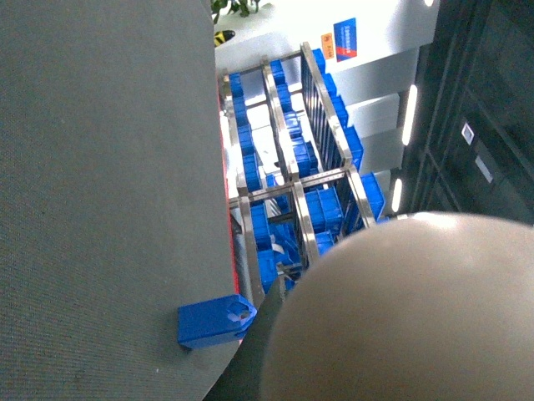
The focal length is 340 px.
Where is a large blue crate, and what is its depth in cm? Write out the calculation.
Location: (219, 321)
Edge pixels: (211, 300), (221, 342)
Size in pixels = sqrt((221 - 211)**2 + (342 - 300)**2) = 43 px
Actual size ~ 5.5 cm
Distance = focal length * actual size / size in pixels = 340 * 5.5 / 43 = 43.5 cm
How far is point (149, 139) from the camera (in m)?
0.514
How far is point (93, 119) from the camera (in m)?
0.373
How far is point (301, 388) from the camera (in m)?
0.073
